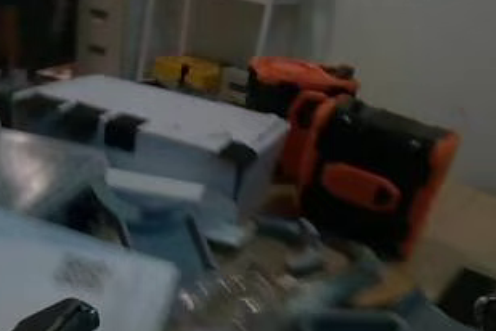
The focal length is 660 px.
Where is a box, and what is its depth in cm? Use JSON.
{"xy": [153, 130], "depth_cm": 44.0}
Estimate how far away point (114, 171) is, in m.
0.437
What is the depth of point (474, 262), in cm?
43.4
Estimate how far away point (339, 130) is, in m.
0.436
